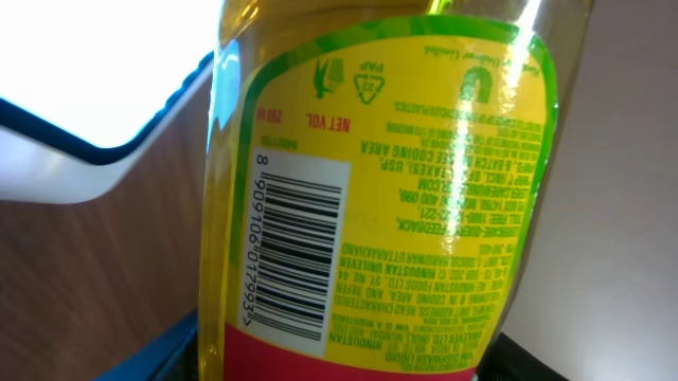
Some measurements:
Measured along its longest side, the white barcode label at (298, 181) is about 3.2 cm.
